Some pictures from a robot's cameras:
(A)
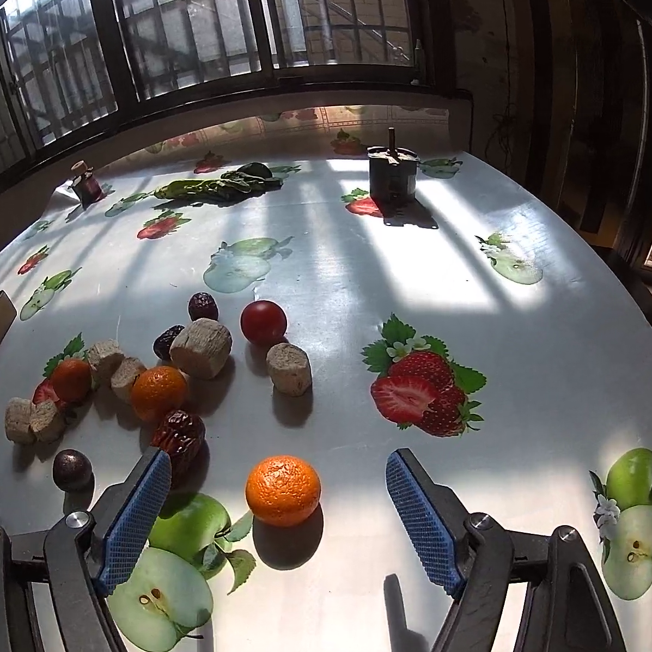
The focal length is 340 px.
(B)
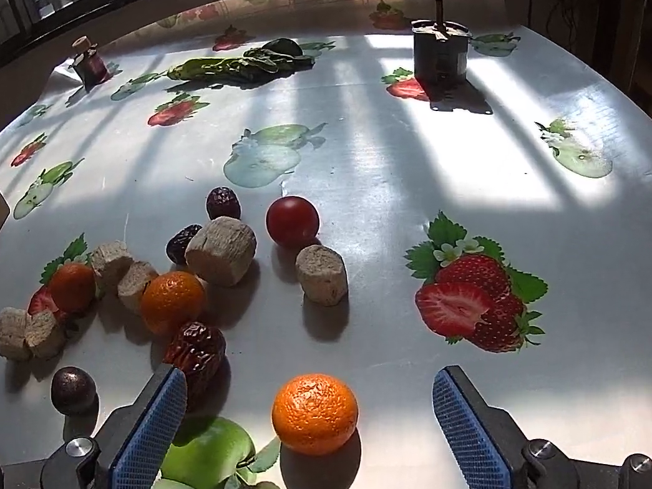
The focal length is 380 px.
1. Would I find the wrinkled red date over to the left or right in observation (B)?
left
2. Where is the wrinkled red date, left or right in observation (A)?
left
